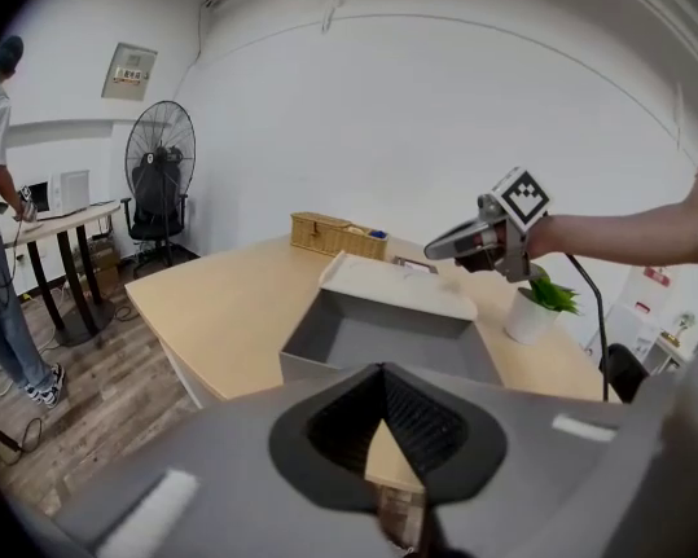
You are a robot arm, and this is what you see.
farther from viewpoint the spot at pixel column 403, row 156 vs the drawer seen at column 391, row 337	the spot at pixel column 403, row 156
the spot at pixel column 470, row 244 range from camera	24 centimetres
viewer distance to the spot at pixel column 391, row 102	78 centimetres
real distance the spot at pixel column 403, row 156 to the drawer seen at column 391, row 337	95 centimetres
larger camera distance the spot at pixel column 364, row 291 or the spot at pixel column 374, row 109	the spot at pixel column 374, row 109
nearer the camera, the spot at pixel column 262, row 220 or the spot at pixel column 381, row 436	the spot at pixel column 381, row 436
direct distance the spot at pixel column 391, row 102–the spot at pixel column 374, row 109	10 centimetres
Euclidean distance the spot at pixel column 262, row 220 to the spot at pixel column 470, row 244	144 centimetres
